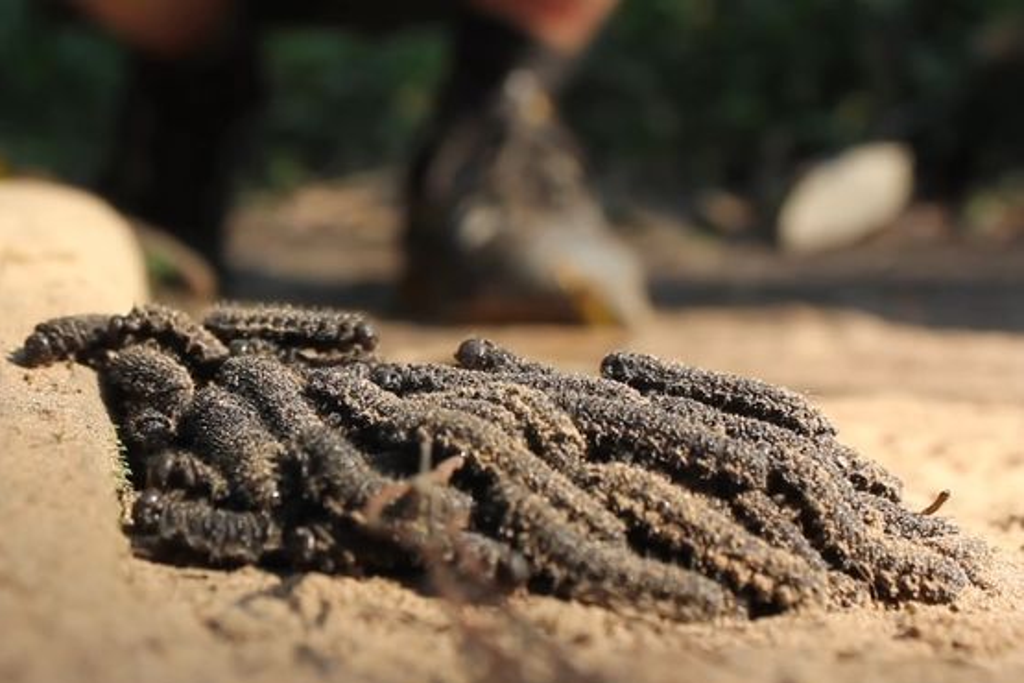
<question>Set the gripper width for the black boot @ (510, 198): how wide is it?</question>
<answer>11 centimeters</answer>
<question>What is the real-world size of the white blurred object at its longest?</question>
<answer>12 centimeters</answer>
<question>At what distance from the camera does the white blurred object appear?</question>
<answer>182 centimeters</answer>
